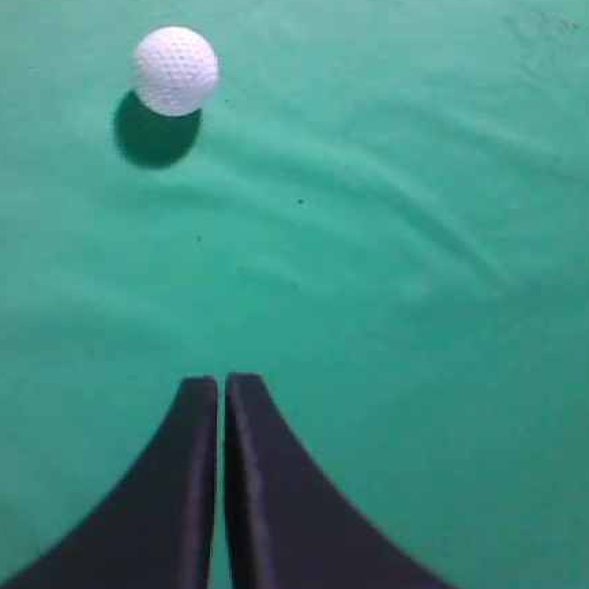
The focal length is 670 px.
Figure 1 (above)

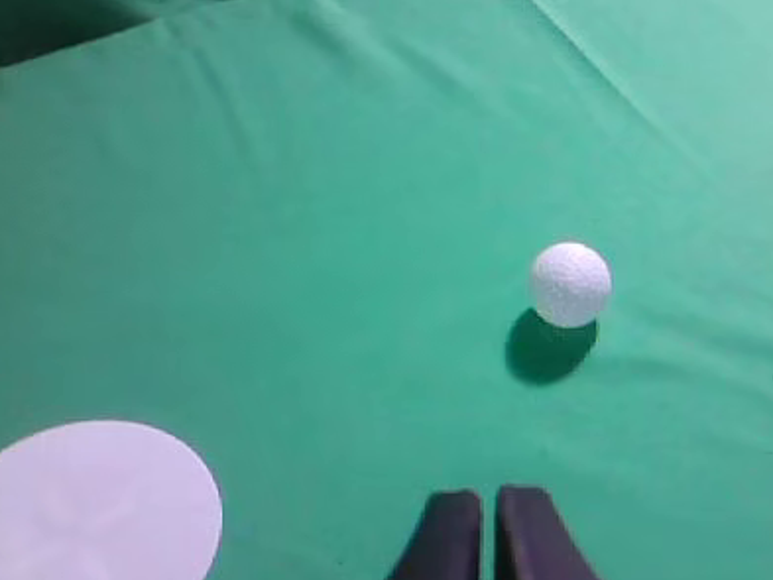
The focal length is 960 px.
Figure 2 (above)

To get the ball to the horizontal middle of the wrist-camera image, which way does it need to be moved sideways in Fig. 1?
Right.
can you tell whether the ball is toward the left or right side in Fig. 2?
Right.
